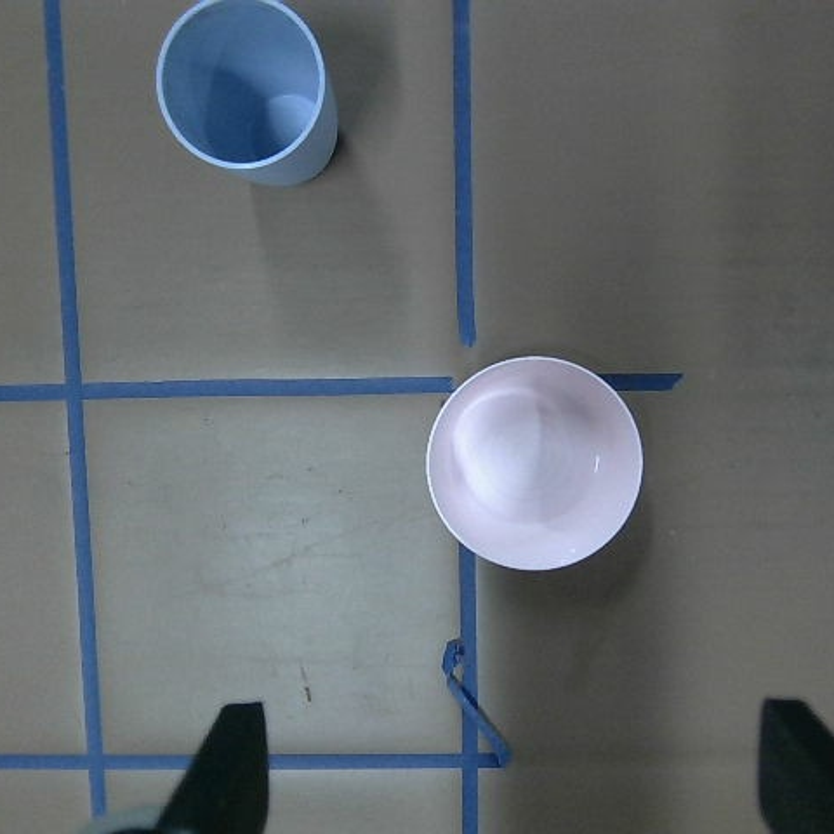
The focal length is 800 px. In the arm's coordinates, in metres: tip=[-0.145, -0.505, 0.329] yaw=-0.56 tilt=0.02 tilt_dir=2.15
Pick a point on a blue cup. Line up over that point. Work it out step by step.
Blue cup: pixel (244, 82)
Where the gripper would land: (487, 464)
Offset right in the image ≈ -0.134 m
Offset up in the image ≈ 0.216 m
Image right, in the arm's axes = (cos(yaw), sin(yaw)) = (cos(-0.56), sin(-0.56)) = (0.847, -0.531)
Image up, in the arm's axes = (-sin(yaw), cos(yaw)) = (0.531, 0.847)
Move = offset right · image right + offset up · image up = -0.134 · (0.847, -0.531) + 0.216 · (0.531, 0.847) = (0.001, 0.254) m
Target = tip + move = (-0.145, -0.505) + (0.001, 0.254) = (-0.144, -0.251) m
Length of the move = √(0.001² + 0.254²) = 0.254 m
Lined up before moving (within 0.02 m)? 0.254 ≥ 0.02, so no
